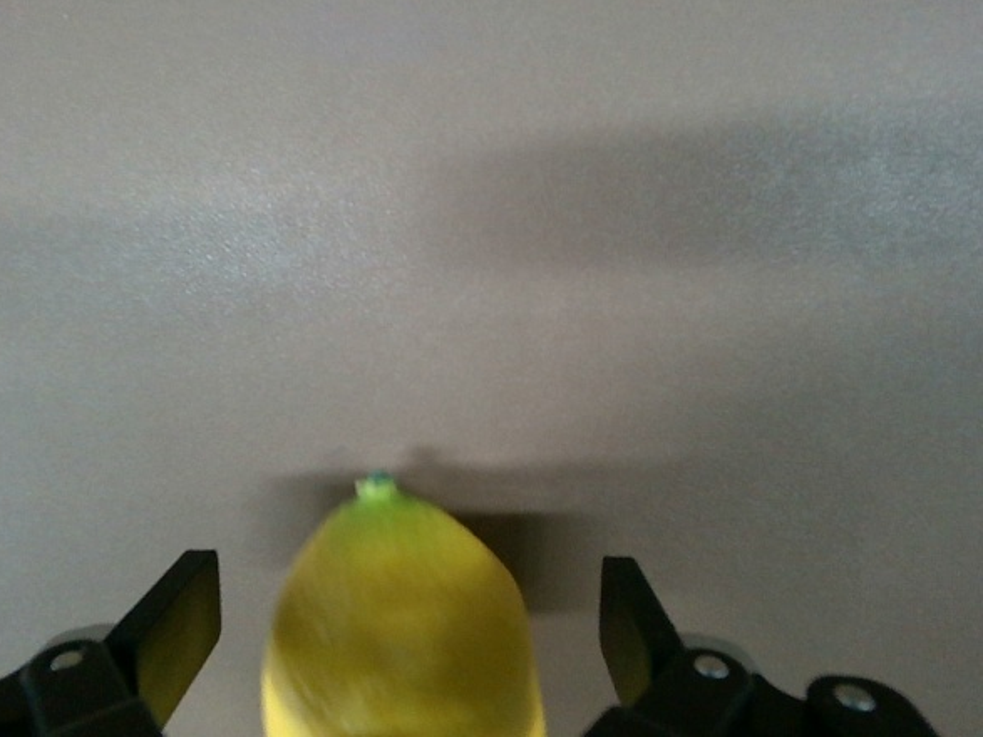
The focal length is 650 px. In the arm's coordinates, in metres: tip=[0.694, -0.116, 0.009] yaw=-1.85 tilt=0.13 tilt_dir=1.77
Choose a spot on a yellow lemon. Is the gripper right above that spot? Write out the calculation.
Yellow lemon: at (397, 655)
Where the gripper would land: (411, 587)
Error right in the image ≈ 0.005 m, ignoring height (the point only appears left of the landing spot because of the viewpoint)
Error up in the image ≈ 0.005 m, ignoring height (the point only appears below the landing spot because of the viewpoint)
Image right, in the arm's axes = (cos(yaw), sin(yaw)) = (cos(-1.85), sin(-1.85)) = (-0.276, -0.961)
Image up, in the arm's axes = (-sin(yaw), cos(yaw)) = (0.961, -0.276)
Move = error right × image right + error up × image up = 0.005 × (-0.276, -0.961) + 0.005 × (0.961, -0.276) = (0.003, -0.006) m
Target = tip + move = (0.694, -0.116) + (0.003, -0.006) = (0.697, -0.122) m
Length of the move = √(0.003² + (-0.006)²) = 0.007 m
Lined up (within 0.02 m)? 0.007 < 0.02, so yes
